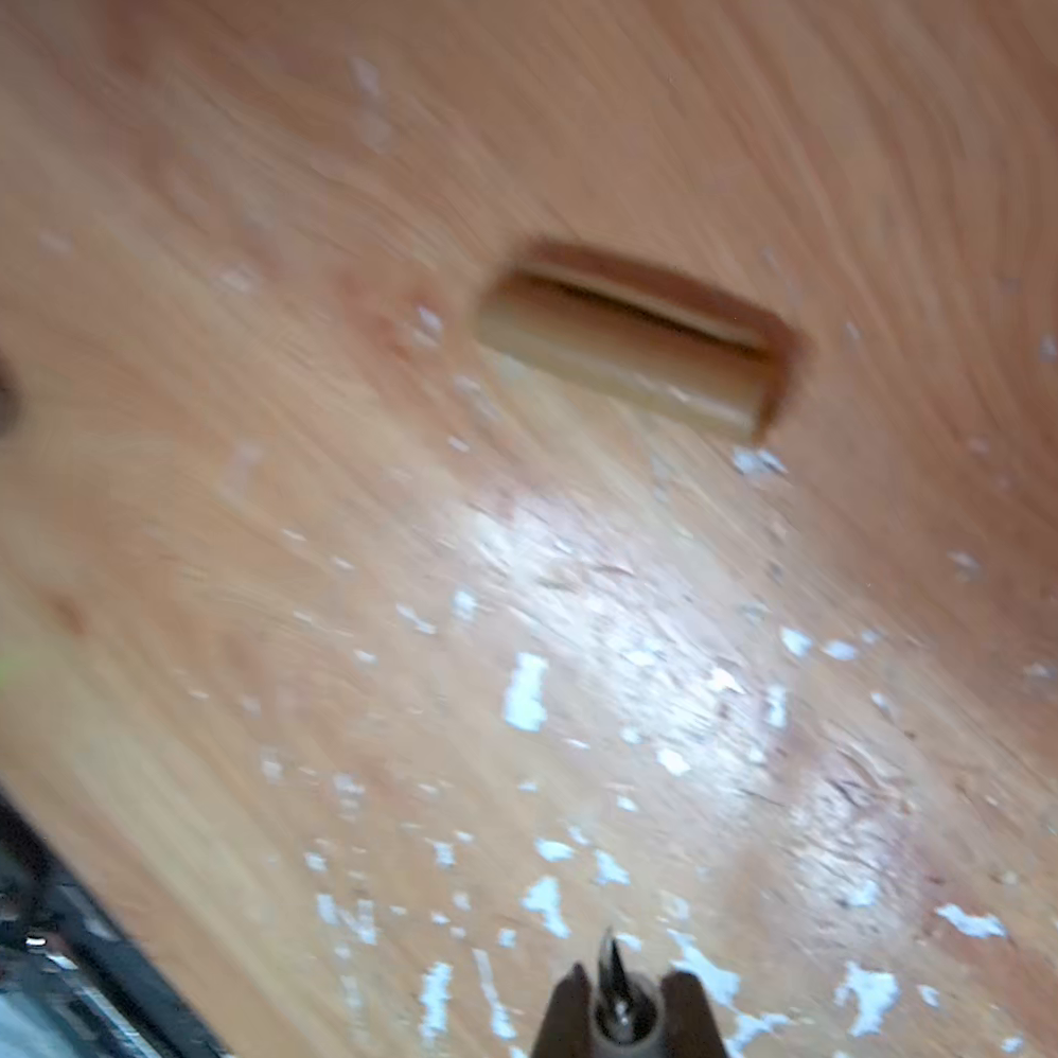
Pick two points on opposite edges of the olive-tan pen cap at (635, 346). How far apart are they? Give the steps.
Physical size ≈ 2.4 cm
Opposite edges: (616, 398), (665, 266)
Size in the image = √((665 − 616)² + (398 − 266)²) = 141 px
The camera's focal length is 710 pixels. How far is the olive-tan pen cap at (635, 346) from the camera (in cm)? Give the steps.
Distance = focal length × physical size / size in the image = 710 × 2.4 / 141 = 12.1 cm
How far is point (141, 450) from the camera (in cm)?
19.7
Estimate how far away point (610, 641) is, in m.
0.153
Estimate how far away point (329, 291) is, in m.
0.156
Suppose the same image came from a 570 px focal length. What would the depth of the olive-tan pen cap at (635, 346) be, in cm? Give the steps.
Distance = focal length × physical size / size in the image = 570 × 2.4 / 141 = 9.7 cm
